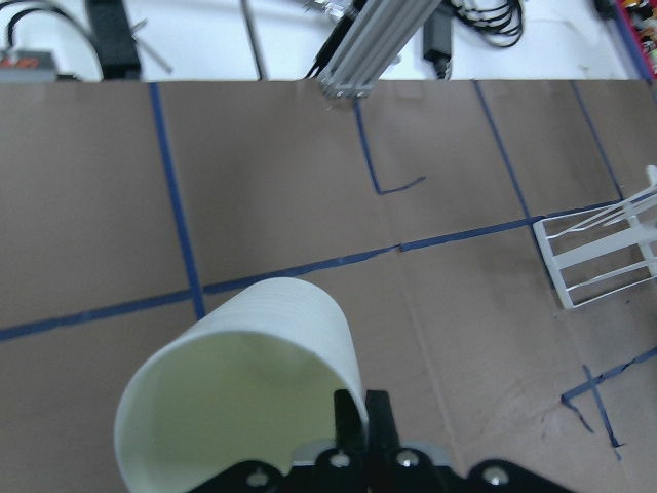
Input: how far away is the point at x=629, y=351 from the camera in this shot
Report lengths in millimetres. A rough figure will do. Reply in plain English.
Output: That's 746 mm.
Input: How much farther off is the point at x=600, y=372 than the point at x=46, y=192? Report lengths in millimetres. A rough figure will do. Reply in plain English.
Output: Roughly 224 mm.
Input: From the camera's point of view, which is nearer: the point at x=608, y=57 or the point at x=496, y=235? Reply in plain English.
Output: Closer: the point at x=496, y=235
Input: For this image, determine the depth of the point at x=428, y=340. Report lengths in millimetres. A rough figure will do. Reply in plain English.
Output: About 593 mm.
